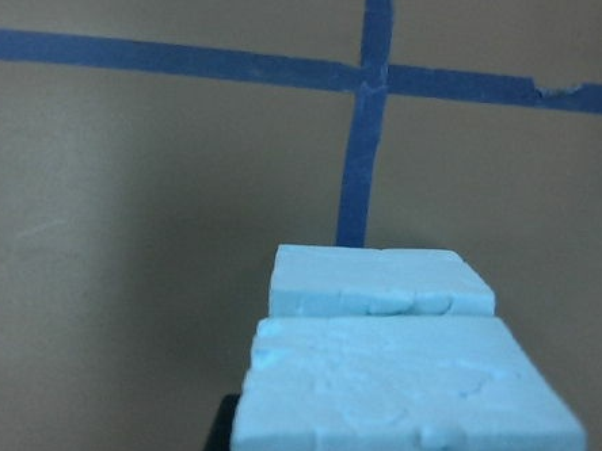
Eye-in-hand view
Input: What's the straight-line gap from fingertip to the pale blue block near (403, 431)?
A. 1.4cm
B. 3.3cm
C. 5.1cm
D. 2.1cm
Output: C. 5.1cm
